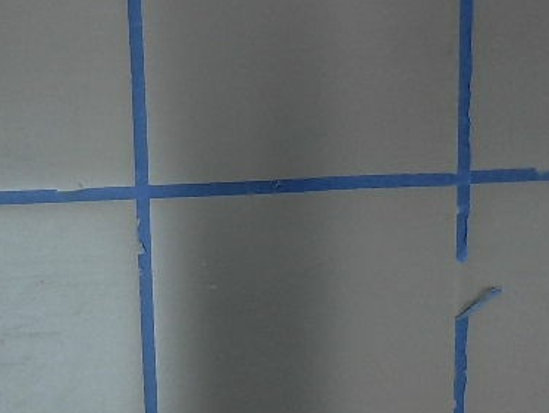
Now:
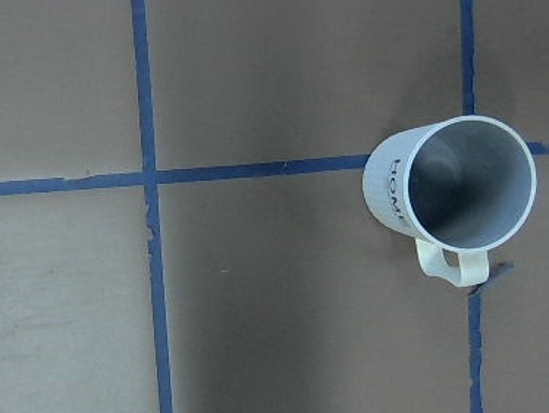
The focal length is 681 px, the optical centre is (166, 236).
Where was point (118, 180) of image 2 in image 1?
[110, 193]
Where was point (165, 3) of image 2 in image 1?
[162, 18]
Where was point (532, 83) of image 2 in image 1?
[529, 108]
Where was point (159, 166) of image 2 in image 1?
[151, 181]
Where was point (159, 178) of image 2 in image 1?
[151, 193]
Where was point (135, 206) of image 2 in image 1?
[126, 220]
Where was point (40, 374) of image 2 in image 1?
[28, 382]
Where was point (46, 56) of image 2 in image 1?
[41, 67]
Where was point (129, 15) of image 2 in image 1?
[126, 29]
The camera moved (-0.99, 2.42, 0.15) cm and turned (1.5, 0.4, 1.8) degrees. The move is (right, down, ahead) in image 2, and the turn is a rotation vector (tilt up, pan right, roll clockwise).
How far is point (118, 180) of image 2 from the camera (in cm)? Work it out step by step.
Match in image 1: (110, 193)
Lens distortion: small
Corrected for the turn = (110, 193) rotated by (-1.5, -0.4, -1.8) degrees = (104, 213)
Disparity in y = 213 - 180 = 33 px
Pixels from centre = 213 - 236 = -23 px
Depth = (focal length × move down - pixels from centre × move ahead) / disparity = (681 × 2.42 - (-23) × 0.15) / 33 = (1648.02 - (-3.45)) / 33 = 1651.47 / 33 = 50.0 cm
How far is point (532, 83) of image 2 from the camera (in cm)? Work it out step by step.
Match in image 1: (529, 108)
Lens distortion: small
Corrected for the turn = (529, 108) rotated by (-1.5, -0.4, -1.8) degrees = (517, 116)
Disparity in y = 116 - 83 = 33 px
Pixels from centre = 116 - 236 = -120 px
Depth = (focal length × move down - pixels from centre × move ahead) / disparity = (681 × 2.42 - (-120) × 0.15) / 33 = (1648.02 - (-18)) / 33 = 1666.02 / 33 = 50.5 cm
